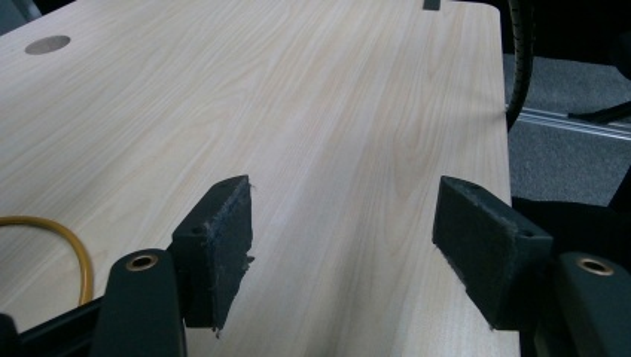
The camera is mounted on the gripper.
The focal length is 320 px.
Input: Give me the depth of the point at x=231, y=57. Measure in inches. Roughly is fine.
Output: 14 inches
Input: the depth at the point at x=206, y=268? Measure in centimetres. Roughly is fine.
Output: 7 centimetres
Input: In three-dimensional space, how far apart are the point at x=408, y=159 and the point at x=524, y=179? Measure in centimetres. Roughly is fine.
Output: 107 centimetres
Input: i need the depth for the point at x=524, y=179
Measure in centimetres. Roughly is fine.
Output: 110 centimetres
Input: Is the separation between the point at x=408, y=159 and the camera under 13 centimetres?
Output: no
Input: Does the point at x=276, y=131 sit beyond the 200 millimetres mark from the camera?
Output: yes
